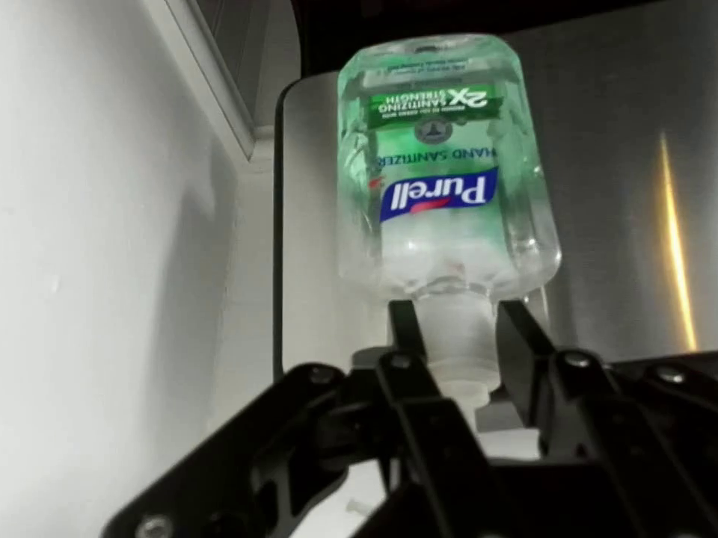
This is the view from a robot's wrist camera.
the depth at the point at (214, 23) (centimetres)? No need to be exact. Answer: 39 cm
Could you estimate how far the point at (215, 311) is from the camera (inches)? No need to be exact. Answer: 14 in
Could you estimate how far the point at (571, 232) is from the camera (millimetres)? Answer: 209 mm
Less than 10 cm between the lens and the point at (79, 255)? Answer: no
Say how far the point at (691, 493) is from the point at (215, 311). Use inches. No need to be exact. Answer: 12 in
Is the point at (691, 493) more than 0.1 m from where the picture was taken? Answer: no
